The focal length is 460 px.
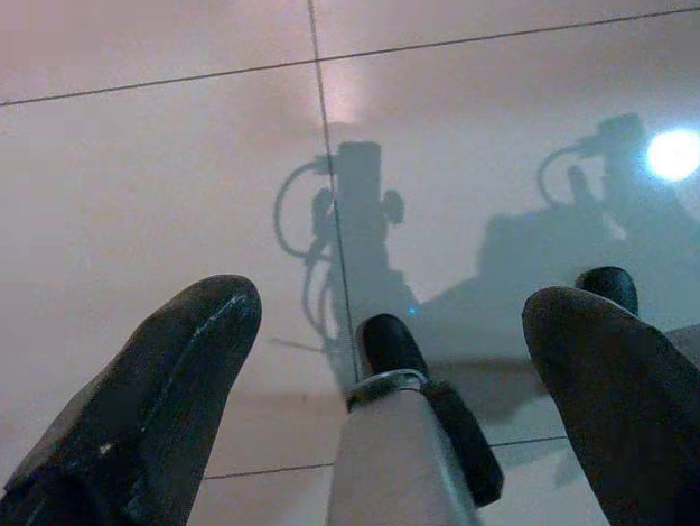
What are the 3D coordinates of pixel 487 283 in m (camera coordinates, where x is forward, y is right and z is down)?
(0.607, 0.186, 0.027)

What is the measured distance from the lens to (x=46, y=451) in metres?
0.06

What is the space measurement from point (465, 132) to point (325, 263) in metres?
0.25

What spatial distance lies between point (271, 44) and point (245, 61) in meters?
0.04

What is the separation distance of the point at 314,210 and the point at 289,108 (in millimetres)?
140

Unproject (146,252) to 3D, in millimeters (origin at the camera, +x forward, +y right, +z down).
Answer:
(617, -278, -14)

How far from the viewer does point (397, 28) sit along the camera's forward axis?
0.59m

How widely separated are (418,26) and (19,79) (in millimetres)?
546

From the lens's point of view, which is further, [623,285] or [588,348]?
[623,285]

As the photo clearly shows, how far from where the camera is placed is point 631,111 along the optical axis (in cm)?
59.2

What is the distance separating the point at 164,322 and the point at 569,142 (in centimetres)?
63.3

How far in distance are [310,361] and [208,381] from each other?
0.55 meters

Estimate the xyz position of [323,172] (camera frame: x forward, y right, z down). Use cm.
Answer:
(60.6, -3.6, -12.1)

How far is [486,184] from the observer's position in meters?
0.60

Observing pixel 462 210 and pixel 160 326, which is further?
pixel 462 210

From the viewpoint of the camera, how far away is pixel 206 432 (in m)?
0.08

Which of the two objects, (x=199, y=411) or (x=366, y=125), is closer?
(x=199, y=411)

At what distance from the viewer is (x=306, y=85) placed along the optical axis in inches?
23.69

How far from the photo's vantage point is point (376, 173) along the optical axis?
23.80 inches

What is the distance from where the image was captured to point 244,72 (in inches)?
23.75

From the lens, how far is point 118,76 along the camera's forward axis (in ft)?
2.01
